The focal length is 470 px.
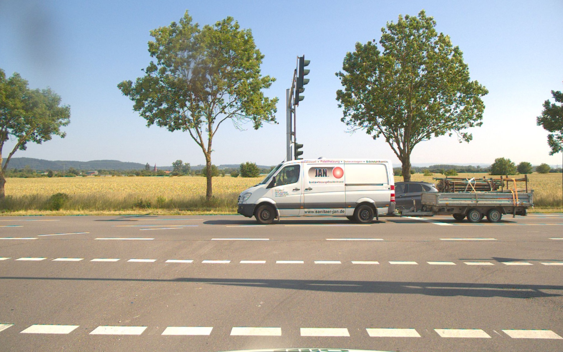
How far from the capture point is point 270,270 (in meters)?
7.96

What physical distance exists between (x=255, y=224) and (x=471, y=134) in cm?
2223

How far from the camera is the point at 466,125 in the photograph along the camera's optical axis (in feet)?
96.7

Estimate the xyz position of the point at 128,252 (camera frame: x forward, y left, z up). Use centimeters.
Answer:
(961, 319, -154)

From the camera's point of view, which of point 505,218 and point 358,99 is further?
point 358,99

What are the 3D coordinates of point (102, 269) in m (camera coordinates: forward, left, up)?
(8.02, 3.11, -1.55)

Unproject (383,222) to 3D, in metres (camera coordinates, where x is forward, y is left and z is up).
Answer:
(17.70, -3.65, -1.75)

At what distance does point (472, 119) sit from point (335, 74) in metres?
9.54

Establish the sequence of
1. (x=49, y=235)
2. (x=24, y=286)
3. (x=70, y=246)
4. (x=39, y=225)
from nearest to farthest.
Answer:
(x=24, y=286), (x=70, y=246), (x=49, y=235), (x=39, y=225)

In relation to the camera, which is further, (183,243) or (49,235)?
(49,235)

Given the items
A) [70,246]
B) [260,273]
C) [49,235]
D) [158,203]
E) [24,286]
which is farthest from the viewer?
[158,203]

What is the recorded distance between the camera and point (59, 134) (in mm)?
35289

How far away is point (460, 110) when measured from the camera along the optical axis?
104ft

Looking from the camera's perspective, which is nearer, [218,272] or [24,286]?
[24,286]

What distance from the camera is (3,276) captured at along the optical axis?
7282 millimetres

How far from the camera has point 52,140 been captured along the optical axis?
36.8 m

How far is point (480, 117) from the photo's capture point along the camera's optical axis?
31.1m

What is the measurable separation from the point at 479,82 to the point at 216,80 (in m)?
17.8

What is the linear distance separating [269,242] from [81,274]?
4.89 m

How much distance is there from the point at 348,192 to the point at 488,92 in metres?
20.7

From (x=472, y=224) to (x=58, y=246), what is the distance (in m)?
13.2

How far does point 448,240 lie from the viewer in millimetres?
12114

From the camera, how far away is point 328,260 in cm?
891
